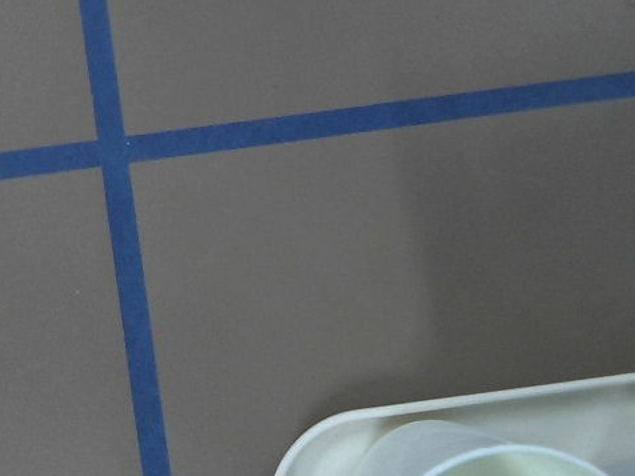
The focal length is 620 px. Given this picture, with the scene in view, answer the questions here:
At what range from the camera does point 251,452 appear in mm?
225

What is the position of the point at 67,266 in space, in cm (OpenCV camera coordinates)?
(-9.1, 1.0, 22.6)

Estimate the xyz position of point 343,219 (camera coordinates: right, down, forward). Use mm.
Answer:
(10, -7, 233)

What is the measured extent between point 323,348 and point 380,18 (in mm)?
127

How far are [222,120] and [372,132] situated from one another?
0.186ft

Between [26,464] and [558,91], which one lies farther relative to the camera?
[558,91]

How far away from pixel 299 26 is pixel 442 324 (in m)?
0.125

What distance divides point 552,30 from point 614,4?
2.7cm

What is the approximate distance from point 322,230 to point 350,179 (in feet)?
0.072

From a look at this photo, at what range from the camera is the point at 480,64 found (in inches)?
9.48

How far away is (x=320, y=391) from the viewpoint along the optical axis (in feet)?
0.748

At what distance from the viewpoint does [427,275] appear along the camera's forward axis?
234mm

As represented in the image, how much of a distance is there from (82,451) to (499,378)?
0.156m

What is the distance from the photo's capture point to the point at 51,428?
0.727ft

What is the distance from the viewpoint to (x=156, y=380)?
225mm

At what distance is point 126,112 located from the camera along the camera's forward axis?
23.1cm

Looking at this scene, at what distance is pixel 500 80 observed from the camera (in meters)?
0.241

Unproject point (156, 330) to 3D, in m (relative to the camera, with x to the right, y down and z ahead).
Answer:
(-0.059, 0.034, 0.226)

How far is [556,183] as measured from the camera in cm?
24.0
